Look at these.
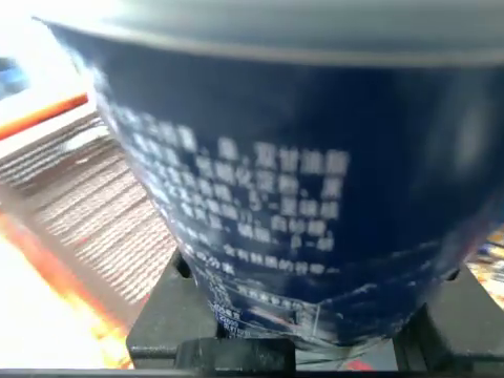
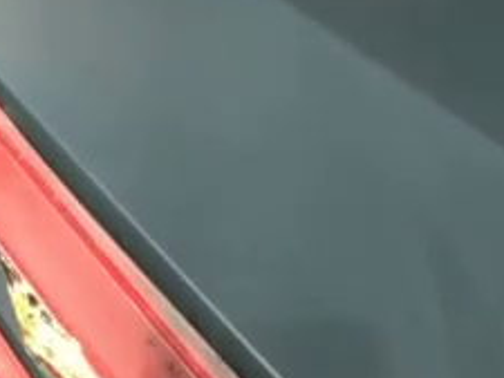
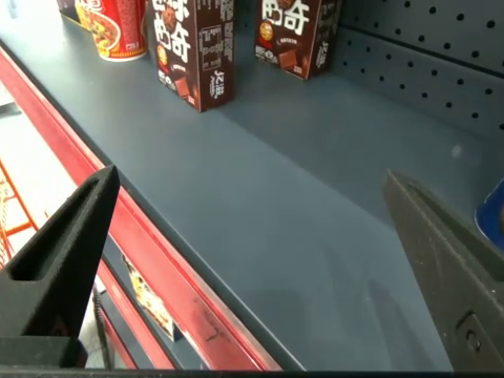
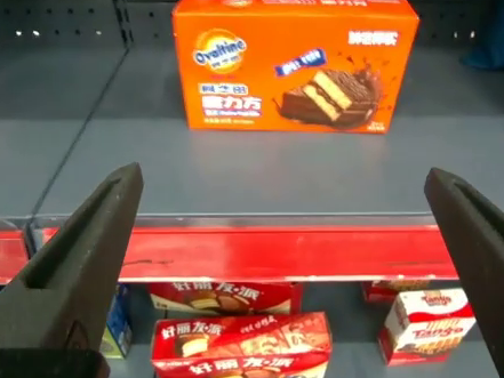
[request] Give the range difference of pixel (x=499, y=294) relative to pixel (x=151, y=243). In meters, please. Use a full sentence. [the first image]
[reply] Subtracting the depth of pixel (x=151, y=243) from that of pixel (x=499, y=294) gives 0.082 meters.
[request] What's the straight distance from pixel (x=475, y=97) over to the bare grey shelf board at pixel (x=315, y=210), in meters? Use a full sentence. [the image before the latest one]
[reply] The actual distance between pixel (x=475, y=97) and the bare grey shelf board at pixel (x=315, y=210) is close to 0.204 meters.
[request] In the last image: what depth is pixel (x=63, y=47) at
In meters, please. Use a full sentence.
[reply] Seen from the camera, pixel (x=63, y=47) lies at a depth of 0.466 meters.
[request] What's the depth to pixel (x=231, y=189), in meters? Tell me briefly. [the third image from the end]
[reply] In camera coordinates, pixel (x=231, y=189) has a depth of 0.255 meters.
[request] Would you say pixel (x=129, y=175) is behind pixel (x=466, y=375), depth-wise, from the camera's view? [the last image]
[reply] Nope.
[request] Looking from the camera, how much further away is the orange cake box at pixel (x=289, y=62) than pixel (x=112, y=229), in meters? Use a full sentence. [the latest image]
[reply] The range offset of the orange cake box at pixel (x=289, y=62) beyond pixel (x=112, y=229) is 0.194 meters.
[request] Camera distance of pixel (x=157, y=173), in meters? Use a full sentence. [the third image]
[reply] Relative to the camera, pixel (x=157, y=173) sits at a depth of 0.289 meters.
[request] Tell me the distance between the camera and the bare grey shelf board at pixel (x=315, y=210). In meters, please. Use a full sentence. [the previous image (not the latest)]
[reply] The bare grey shelf board at pixel (x=315, y=210) lies at roughly 0.269 meters from the camera.
